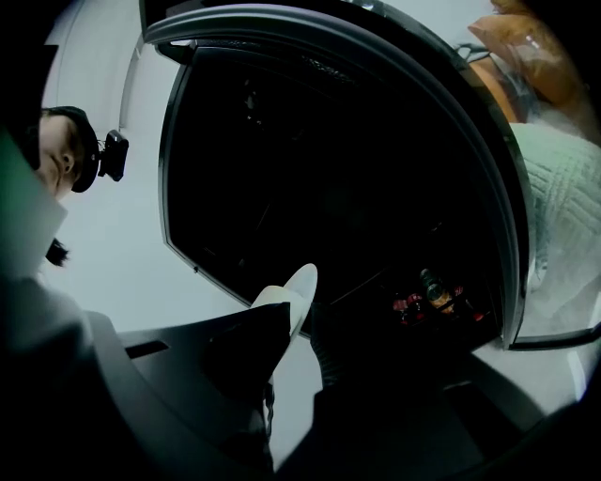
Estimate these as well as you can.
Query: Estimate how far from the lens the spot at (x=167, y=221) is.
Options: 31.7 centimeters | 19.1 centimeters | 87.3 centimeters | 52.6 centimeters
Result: 19.1 centimeters
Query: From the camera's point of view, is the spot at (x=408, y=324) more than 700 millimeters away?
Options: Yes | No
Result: No
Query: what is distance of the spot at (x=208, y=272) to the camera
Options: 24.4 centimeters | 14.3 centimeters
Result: 24.4 centimeters
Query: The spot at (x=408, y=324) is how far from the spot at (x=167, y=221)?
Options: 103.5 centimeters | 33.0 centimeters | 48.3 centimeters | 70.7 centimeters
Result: 70.7 centimeters
